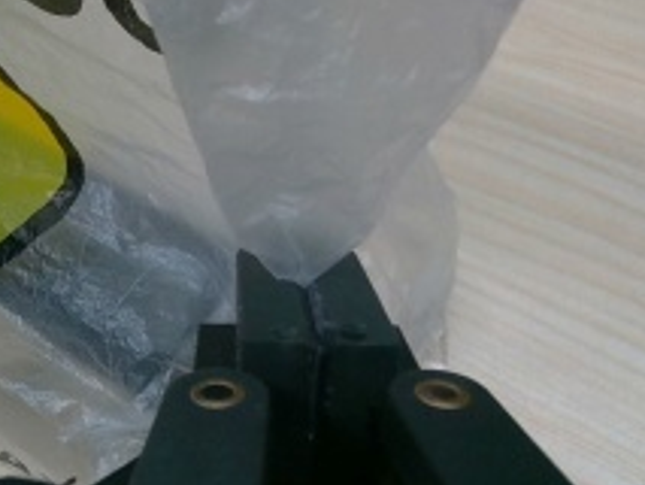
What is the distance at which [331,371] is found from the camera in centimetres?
8.2

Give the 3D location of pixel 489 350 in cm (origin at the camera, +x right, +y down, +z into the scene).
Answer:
(5.2, 3.4, 21.8)

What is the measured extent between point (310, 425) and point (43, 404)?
14.9 cm

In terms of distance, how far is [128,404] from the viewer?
0.200 m

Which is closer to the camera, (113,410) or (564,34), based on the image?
(113,410)

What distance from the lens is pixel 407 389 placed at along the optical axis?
0.077 meters

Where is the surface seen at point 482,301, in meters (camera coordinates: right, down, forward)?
(0.052, 0.020, 0.227)

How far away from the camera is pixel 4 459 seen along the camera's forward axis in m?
0.196

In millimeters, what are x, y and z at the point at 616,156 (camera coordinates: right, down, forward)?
(107, -32, 260)

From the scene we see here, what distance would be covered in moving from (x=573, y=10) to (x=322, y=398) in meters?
0.271

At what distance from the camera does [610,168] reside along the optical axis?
10.09 inches

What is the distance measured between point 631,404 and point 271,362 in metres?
0.164

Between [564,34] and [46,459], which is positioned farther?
[564,34]

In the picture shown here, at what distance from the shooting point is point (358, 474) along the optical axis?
8.5cm

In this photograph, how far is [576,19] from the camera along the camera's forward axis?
29.9 cm

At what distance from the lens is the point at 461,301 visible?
0.744 ft

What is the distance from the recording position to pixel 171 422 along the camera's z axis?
0.069m

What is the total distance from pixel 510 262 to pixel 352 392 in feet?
0.536
